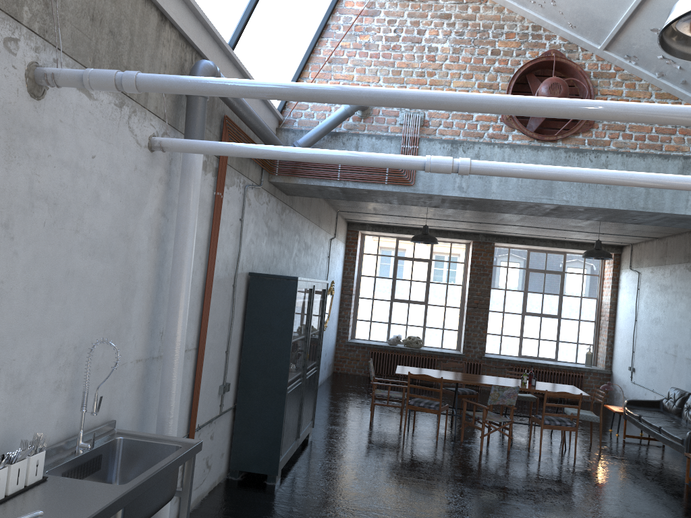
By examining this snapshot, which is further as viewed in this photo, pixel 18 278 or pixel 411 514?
pixel 411 514

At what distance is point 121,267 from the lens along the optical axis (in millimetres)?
3884

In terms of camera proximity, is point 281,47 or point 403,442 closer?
point 281,47

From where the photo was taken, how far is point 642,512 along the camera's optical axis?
685cm

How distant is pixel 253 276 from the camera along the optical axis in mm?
6711

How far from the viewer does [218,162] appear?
214 inches

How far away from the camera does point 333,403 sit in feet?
37.4

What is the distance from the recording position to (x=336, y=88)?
2671 mm

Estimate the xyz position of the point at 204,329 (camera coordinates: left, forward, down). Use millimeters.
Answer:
(1281, 5423, 639)

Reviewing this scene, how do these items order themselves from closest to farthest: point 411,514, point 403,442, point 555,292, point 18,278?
point 18,278, point 411,514, point 403,442, point 555,292

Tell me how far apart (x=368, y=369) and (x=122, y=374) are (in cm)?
1166

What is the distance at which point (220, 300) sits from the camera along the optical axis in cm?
593

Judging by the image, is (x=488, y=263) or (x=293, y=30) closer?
(x=293, y=30)

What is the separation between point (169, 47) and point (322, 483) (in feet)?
15.9

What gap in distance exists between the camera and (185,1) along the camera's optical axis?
14.3ft

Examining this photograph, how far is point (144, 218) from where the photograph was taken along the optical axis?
4.15 meters

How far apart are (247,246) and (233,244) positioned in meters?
0.52

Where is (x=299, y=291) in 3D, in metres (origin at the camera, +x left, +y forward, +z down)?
(0.53, 7.00, 0.37)

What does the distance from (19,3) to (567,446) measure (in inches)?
381

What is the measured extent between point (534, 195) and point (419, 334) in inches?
374

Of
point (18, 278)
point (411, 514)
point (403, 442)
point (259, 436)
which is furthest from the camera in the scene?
point (403, 442)

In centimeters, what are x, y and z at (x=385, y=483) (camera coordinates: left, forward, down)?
(-47, 699, 262)

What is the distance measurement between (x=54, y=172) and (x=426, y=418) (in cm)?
893
